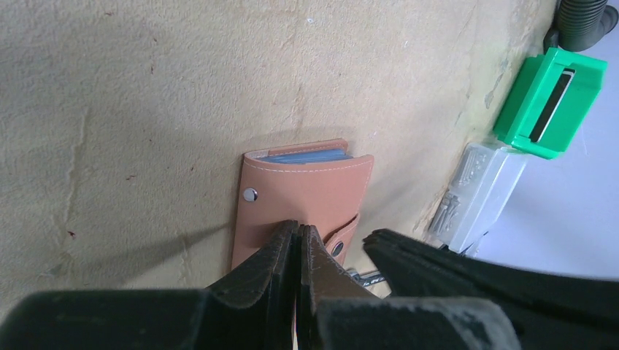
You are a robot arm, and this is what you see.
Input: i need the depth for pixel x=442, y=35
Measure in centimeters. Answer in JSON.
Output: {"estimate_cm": 21.9}
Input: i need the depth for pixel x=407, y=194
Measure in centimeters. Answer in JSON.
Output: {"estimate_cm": 30.1}
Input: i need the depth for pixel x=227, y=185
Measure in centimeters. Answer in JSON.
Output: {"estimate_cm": 13.7}
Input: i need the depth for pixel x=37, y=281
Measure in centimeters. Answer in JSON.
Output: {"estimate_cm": 9.8}
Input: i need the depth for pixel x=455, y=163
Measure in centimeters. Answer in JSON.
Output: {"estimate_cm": 37.2}
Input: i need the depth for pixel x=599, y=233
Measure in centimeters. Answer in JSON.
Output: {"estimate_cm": 63.9}
